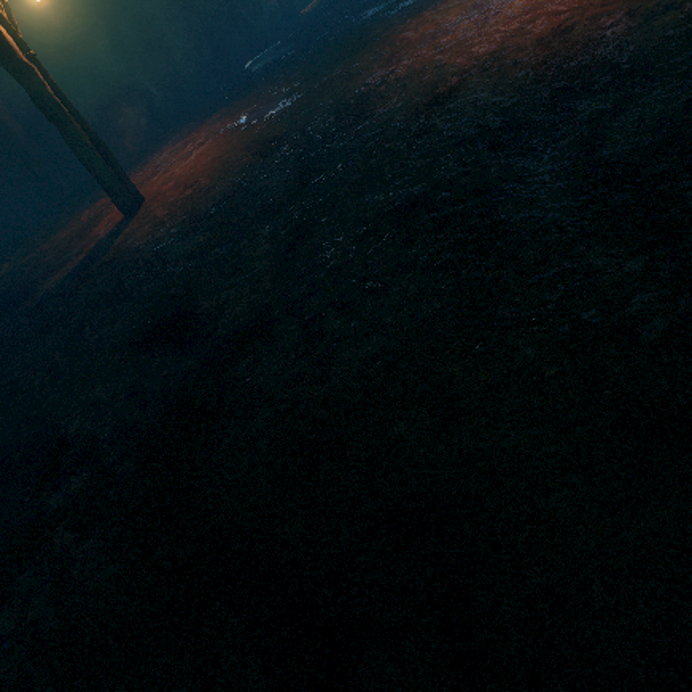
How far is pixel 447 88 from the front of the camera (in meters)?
6.05

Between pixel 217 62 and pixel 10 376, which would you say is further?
pixel 217 62

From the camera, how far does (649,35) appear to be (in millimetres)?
4688

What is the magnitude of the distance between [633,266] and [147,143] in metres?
13.1

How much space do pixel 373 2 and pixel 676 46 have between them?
11115 millimetres

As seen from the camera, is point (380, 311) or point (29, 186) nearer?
point (380, 311)

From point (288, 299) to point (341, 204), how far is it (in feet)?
4.49

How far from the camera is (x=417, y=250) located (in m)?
3.88

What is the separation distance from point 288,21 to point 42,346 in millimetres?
18726

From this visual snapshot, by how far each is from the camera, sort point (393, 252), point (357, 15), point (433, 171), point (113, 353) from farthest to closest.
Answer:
point (357, 15), point (113, 353), point (433, 171), point (393, 252)

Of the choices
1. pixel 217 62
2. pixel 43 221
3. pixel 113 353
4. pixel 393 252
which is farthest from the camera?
pixel 217 62

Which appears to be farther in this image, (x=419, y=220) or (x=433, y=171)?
(x=433, y=171)

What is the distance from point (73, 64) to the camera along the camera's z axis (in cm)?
1272

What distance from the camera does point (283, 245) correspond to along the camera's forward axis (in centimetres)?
494

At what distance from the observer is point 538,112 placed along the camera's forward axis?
4.65 metres

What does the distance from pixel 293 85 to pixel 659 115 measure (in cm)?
789

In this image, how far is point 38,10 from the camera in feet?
35.3

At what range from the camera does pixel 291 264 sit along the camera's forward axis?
4581 mm

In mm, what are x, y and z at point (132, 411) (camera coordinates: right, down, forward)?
(-1730, 511, 4025)

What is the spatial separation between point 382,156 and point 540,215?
216 centimetres

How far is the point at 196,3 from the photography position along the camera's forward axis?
14.8 meters

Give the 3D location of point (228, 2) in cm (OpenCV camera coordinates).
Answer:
(-385, -1136, 1516)

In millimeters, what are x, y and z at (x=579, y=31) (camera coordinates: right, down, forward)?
(2506, -3423, 5451)
